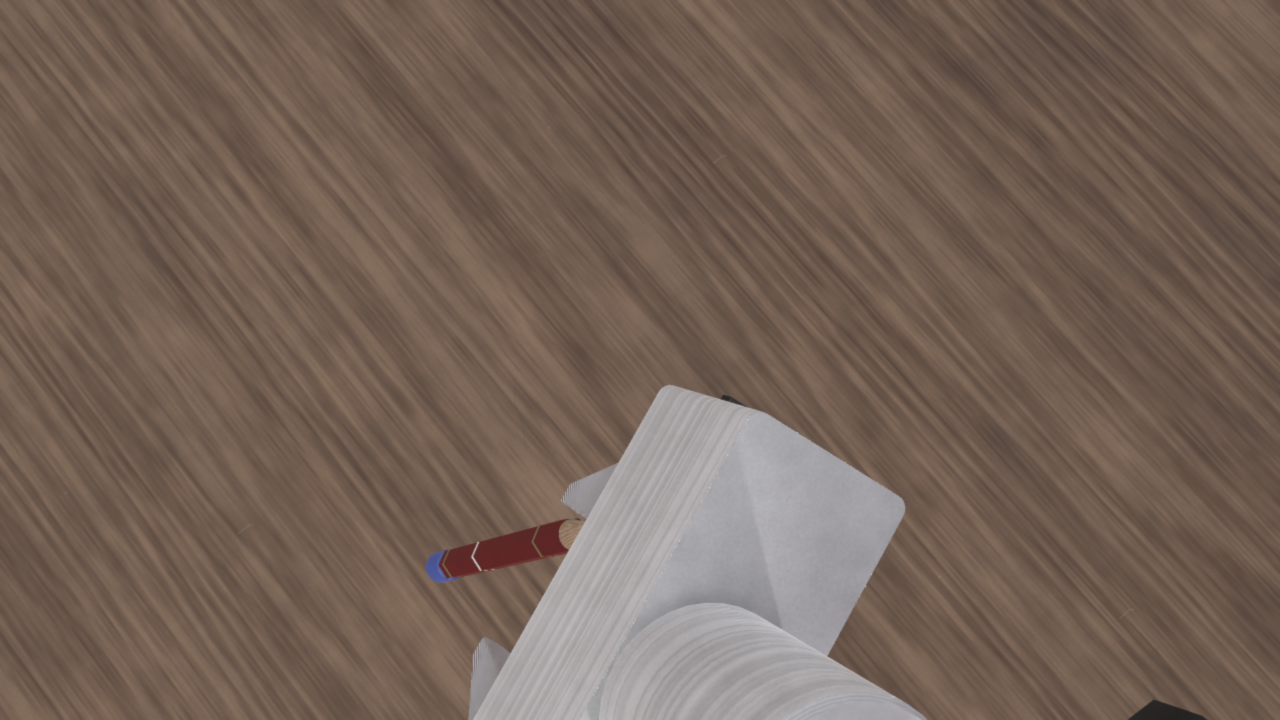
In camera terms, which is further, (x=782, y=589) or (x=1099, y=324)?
(x=1099, y=324)

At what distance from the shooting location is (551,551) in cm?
43.7

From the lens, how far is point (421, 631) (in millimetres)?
769

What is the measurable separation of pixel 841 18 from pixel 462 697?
0.421 meters

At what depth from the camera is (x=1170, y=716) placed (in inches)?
7.82

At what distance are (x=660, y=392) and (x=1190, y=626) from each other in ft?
1.639

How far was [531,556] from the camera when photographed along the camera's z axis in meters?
0.448

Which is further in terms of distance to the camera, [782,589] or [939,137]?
[939,137]

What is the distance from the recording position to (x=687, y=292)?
0.814 m

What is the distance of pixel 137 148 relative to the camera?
2.736 ft

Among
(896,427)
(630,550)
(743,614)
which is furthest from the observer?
(896,427)

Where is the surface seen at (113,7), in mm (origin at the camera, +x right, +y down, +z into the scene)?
(-294, -197, 855)

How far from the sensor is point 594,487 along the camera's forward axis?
1.336 feet

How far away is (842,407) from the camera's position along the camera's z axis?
0.799 meters

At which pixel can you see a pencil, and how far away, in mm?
[504,551], 460 mm

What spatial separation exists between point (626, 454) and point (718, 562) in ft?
0.174

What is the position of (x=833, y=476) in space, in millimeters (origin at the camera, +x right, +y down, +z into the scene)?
(42, 25, 332)

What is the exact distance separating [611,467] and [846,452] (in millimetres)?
409
